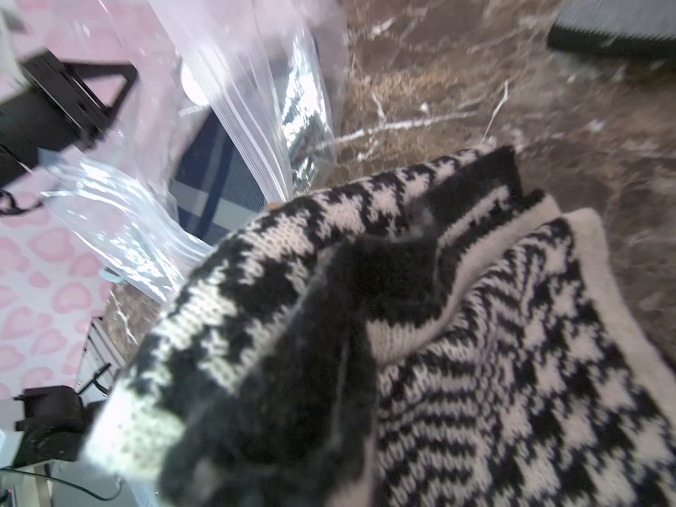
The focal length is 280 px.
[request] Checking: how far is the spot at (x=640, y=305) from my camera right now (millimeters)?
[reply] 179
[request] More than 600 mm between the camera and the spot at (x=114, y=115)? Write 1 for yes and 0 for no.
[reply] 0
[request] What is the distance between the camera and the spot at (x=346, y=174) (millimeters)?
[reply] 311
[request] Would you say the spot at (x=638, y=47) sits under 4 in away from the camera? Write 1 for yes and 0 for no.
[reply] 0
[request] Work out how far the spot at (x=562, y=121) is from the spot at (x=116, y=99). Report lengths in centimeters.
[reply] 42.8
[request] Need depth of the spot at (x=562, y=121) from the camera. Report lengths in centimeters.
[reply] 21.5
